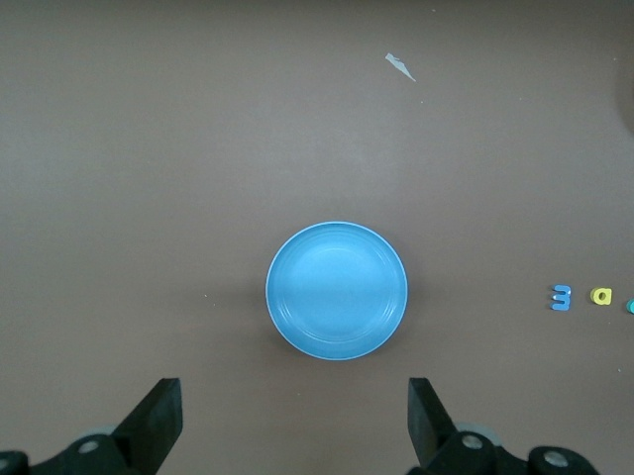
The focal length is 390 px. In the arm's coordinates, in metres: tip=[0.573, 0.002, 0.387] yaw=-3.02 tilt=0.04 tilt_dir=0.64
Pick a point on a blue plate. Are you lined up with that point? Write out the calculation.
Blue plate: pixel (335, 281)
Going straight down, the gripper lands at: (322, 255)
Gap right in the picture ≈ 0.017 m
Gap up in the picture ≈ -0.037 m
Picture right, in the arm's axes = (cos(yaw), sin(yaw)) = (cos(-3.02), sin(-3.02)) = (-0.993, -0.121)
Picture up, in the arm's axes = (-sin(yaw), cos(yaw)) = (0.121, -0.993)
Move = gap right × picture right + gap up × picture up = 0.017 × (-0.993, -0.121) + (-0.037) × (0.121, -0.993) = (-0.021, 0.035) m
Goal = tip + move = (0.573, 0.002) + (-0.021, 0.035) = (0.552, 0.037) m
Length of the move = √((-0.021)² + 0.035²) = 0.041 m
Lined up (within 0.02 m)? 0.041 ≥ 0.02, so no
